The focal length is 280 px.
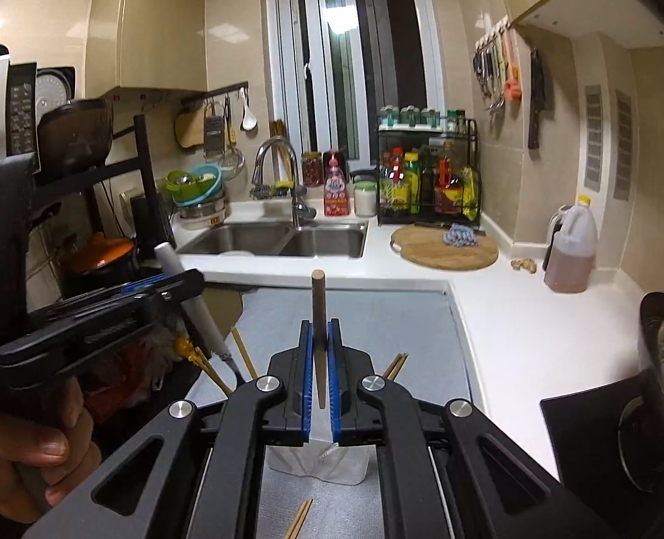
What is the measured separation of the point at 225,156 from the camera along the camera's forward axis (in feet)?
3.96

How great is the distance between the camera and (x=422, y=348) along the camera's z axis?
1.729 ft

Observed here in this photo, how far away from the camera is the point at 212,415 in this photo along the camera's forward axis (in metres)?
0.07

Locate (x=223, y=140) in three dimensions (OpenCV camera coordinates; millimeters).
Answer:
(-510, -612, 1168)

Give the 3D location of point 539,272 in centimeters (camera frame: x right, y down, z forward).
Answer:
(59.8, 1.5, 65.1)

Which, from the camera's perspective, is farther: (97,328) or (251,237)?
(251,237)

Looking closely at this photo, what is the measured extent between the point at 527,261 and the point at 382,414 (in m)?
0.83

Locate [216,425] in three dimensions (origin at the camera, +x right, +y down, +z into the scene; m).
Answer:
(-0.032, 0.045, 0.066)

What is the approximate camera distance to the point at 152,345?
2.678ft

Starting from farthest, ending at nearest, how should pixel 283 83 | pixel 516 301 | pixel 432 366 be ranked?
1. pixel 283 83
2. pixel 516 301
3. pixel 432 366

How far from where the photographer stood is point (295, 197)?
109.0cm

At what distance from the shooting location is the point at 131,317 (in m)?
0.10

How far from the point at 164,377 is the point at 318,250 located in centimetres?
76.7

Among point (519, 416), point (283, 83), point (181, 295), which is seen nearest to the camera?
point (181, 295)

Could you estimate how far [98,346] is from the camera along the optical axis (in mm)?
79

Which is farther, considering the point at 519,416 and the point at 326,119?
the point at 326,119

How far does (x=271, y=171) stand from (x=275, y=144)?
27.6cm

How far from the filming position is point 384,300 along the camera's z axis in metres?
0.69

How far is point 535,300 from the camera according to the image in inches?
21.46

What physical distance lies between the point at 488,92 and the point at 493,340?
2.688 ft

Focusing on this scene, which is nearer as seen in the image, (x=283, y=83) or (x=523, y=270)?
(x=523, y=270)

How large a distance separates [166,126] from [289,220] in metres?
0.81

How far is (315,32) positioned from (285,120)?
476 millimetres
